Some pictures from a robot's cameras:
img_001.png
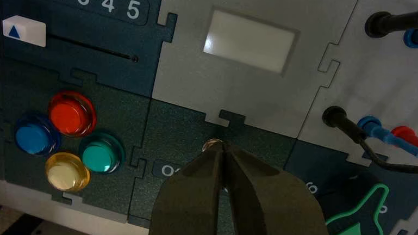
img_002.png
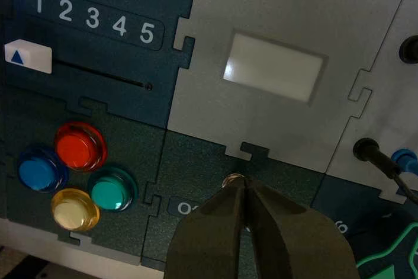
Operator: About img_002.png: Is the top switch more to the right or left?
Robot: Left.
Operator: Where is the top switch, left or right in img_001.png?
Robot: Left.
